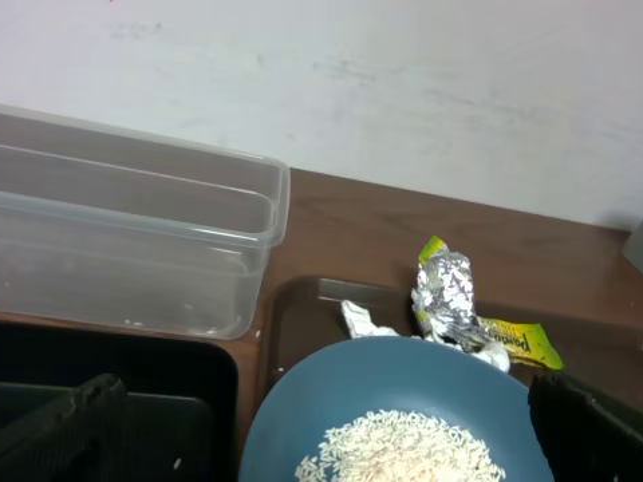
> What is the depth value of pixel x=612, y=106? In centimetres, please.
59.3 cm.
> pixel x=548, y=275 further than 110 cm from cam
No.
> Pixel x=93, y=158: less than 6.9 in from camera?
No.
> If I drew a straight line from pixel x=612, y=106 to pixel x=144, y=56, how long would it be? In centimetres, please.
62.5 cm.
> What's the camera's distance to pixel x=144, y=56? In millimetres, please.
532 mm.
